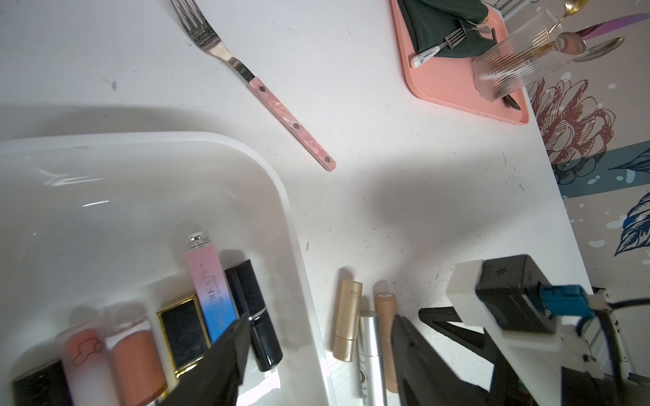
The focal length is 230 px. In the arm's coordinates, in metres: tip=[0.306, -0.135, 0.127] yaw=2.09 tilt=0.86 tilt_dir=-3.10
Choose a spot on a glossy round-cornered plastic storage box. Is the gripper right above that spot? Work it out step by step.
Glossy round-cornered plastic storage box: at (281, 196)
Where the gripper would land: (263, 298)
Gap right in the image ≈ -0.004 m
Gap up in the image ≈ 0.065 m
Image right, in the arm's axes = (cos(yaw), sin(yaw)) = (cos(2.09), sin(2.09)) = (-0.496, 0.868)
Image up, in the arm's axes = (-sin(yaw), cos(yaw)) = (-0.868, -0.496)
Move = gap right × image right + gap up × image up = -0.004 × (-0.496, 0.868) + 0.065 × (-0.868, -0.496) = (-0.054, -0.036) m
New position = tip + move = (0.306, -0.135) + (-0.054, -0.036) = (0.252, -0.171) m
Distance to move = √((-0.054)² + (-0.036)²) = 0.065 m
Lined up (within 0.02 m)? 0.065 ≥ 0.02, so no
